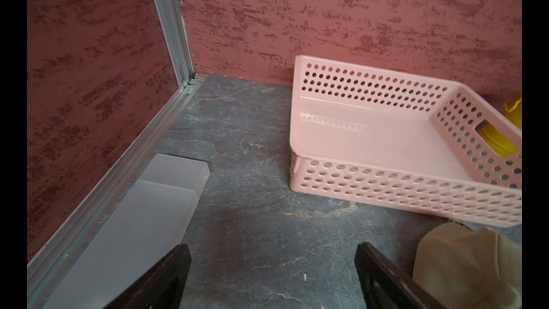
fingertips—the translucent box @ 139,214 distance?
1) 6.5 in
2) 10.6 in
1) 6.5 in
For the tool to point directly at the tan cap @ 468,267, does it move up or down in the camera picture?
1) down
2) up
1) down
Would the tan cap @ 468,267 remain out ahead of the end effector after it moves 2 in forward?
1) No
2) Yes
1) No
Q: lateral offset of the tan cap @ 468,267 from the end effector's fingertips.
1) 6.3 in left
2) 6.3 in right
2) 6.3 in right
